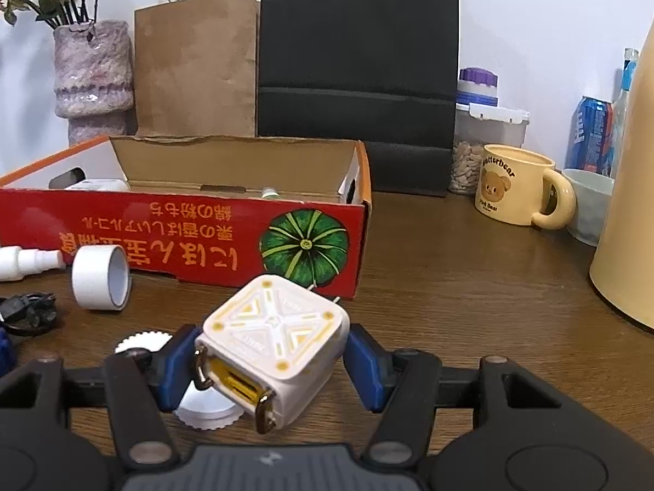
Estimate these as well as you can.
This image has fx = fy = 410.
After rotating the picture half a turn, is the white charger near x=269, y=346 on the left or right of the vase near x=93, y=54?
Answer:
Left
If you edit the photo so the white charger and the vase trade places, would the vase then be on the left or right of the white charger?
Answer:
Right
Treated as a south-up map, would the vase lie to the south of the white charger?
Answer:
Yes
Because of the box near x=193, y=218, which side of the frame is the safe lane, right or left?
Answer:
Right
